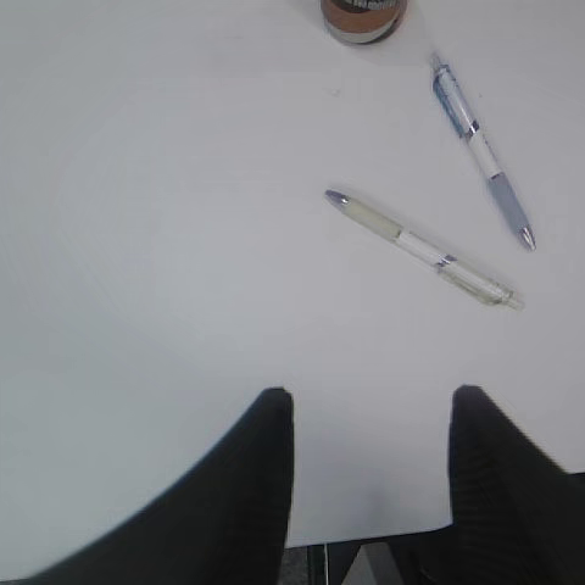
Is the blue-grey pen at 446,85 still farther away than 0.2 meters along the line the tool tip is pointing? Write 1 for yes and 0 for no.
1
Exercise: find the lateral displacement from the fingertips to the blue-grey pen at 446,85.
Should be 53 millimeters to the right.
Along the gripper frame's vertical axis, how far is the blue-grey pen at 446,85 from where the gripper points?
Go 45 millimeters up.
